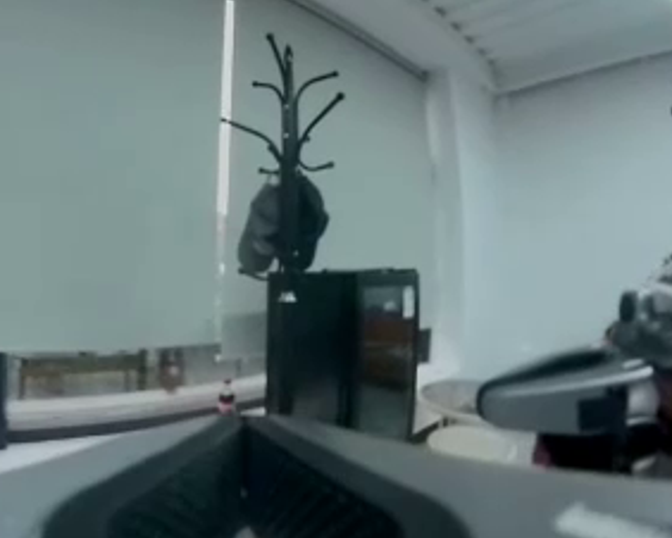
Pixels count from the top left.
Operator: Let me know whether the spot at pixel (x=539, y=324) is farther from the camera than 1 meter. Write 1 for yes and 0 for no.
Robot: 1
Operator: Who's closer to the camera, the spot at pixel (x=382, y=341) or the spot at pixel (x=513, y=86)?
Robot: spot at pixel (x=382, y=341)
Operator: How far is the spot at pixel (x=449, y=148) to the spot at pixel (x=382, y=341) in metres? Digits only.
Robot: 1.91
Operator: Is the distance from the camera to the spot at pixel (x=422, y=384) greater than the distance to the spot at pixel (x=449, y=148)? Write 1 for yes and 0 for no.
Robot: 0
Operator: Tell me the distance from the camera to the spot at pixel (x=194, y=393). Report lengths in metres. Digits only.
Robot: 1.40
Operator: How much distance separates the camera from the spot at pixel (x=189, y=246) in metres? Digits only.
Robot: 1.26
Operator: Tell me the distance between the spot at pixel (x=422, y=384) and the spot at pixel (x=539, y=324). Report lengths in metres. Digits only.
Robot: 1.50
